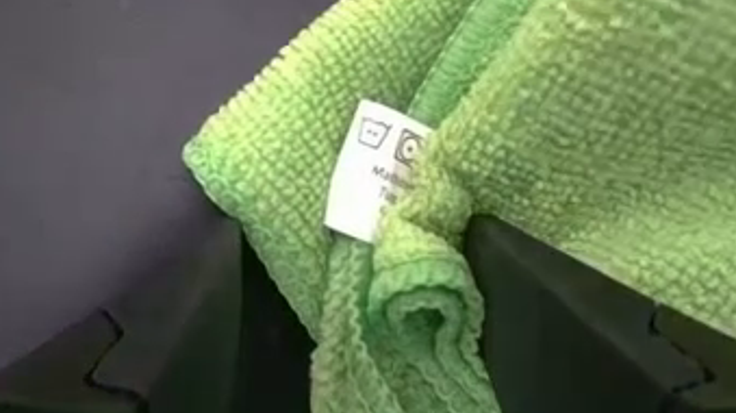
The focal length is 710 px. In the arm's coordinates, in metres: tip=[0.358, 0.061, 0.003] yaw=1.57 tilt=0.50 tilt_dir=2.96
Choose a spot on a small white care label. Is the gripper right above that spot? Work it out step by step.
Small white care label: pixel (376, 164)
Spot straight below the gripper: (359, 253)
Error right in the image ≈ 0.002 m
Error up in the image ≈ 0.013 m
Image right, in the arm's axes = (cos(yaw), sin(yaw)) = (cos(1.57), sin(1.57)) = (0.001, 1.000)
Image up, in the arm's axes = (-sin(yaw), cos(yaw)) = (-1.000, 0.001)
Move = error right × image right + error up × image up = 0.002 × (0.001, 1.000) + 0.013 × (-1.000, 0.001) = (-0.013, 0.002) m
New position = tip + move = (0.358, 0.061) + (-0.013, 0.002) = (0.345, 0.063) m
Length of the move = √((-0.013)² + 0.002²) = 0.013 m
Lined up (within 0.02 m)? 0.013 < 0.02, so yes
